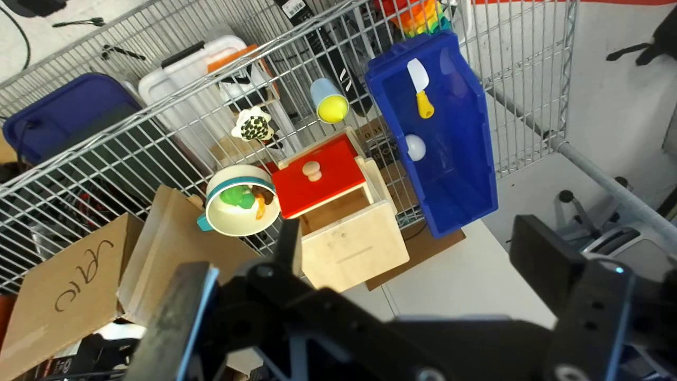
When the red-fronted wooden drawer and the blue plastic bin are compared by distance to the camera, the closer is the red-fronted wooden drawer.
The blue plastic bin measures 13.4 cm across.
The straight-line distance between the blue plastic bin near (456, 186) and the red-fronted wooden drawer near (326, 186) is 36.9 cm.
